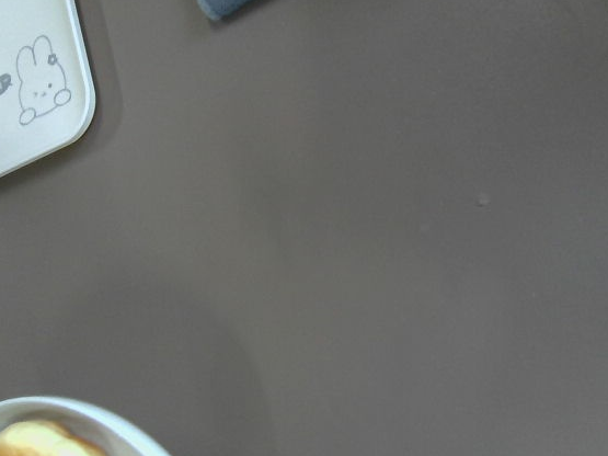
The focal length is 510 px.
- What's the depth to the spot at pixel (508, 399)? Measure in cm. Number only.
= 27.0
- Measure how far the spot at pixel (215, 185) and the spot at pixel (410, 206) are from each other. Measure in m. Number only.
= 0.134
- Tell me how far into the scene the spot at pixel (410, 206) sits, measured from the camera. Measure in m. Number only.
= 0.291
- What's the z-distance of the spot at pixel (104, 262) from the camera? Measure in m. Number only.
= 0.386
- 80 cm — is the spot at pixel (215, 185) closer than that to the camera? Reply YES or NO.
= YES
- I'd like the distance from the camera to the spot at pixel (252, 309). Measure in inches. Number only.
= 13.2
